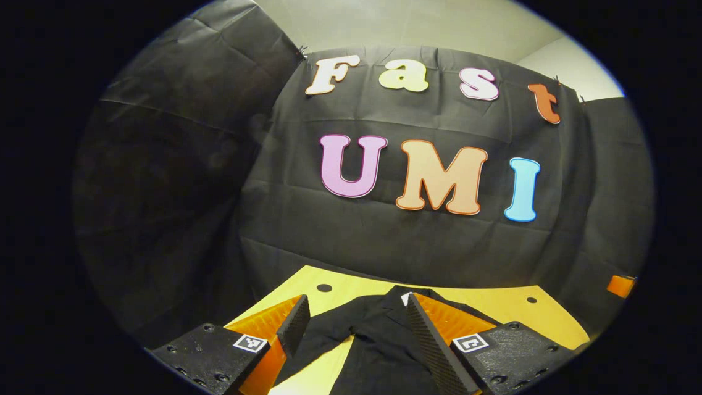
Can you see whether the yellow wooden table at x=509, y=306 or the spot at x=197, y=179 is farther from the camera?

the spot at x=197, y=179

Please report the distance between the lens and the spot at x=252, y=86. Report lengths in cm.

around 69.8 centimetres

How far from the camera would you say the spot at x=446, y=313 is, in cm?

around 9.4 centimetres

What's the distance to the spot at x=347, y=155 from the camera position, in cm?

around 79.6 centimetres

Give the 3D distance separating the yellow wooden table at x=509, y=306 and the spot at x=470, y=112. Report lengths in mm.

around 861 millimetres

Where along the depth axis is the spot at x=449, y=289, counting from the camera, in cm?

around 56.9 centimetres

